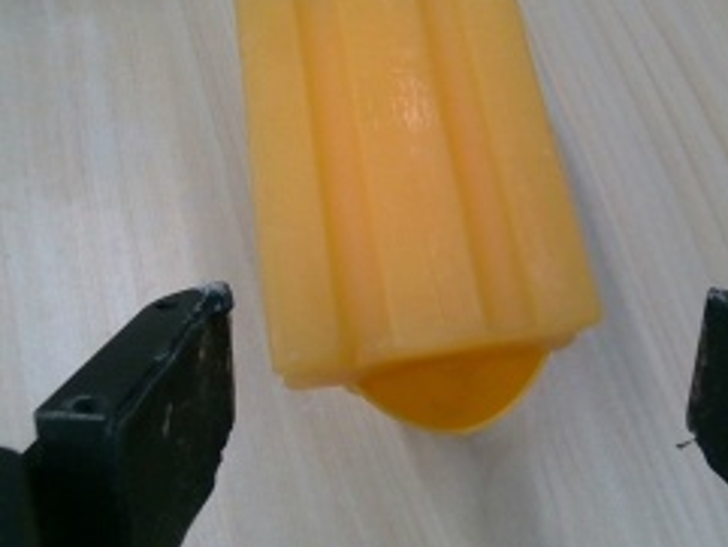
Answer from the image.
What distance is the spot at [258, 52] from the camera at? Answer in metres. Along the camera's viewing axis, the spot at [258, 52] is 0.164m out.
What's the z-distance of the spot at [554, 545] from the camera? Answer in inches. The camera is separated from the spot at [554, 545] by 7.9in.
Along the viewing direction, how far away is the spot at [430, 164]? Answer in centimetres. From the viewpoint of this photo, the spot at [430, 164] is 14.9cm away.
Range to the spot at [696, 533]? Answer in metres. In camera coordinates, the spot at [696, 533] has a depth of 0.201m.
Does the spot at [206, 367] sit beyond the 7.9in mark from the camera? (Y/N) N
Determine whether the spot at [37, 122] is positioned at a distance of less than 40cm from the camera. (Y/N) Y
